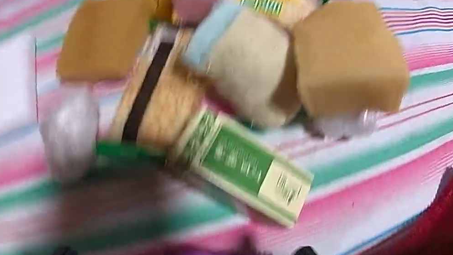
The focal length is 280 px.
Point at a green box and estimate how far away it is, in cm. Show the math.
Location: (245, 168)
Opposite edges: (228, 193), (260, 142)
Size in pixels = sqrt((260 - 228)^2 + (193 - 142)^2) = 60 px
Physical size ≈ 3.0 cm
Distance = focal length * physical size / size in pixels = 280 * 3.0 / 60 = 14.0 cm
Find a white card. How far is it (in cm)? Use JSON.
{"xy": [5, 90], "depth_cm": 19.2}
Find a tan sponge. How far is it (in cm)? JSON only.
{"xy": [346, 62], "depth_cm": 10.9}
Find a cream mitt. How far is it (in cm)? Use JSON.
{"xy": [250, 62], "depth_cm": 14.0}
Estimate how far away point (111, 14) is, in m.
0.175
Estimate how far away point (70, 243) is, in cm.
17.4
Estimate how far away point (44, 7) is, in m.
0.234
